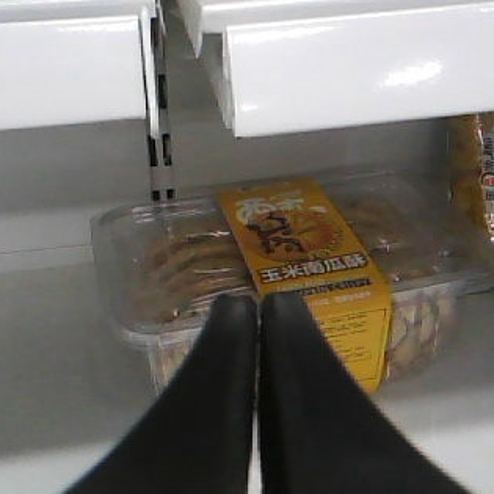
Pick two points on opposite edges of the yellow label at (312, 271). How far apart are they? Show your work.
Actual size ≈ 15.0 cm
Edge pixels: (254, 189), (382, 370)
Size in pixels = √((382 - 254)² + (370 - 189)²) = 222 px
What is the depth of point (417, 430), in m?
0.461
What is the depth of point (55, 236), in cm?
62.7
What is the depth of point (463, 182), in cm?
59.2
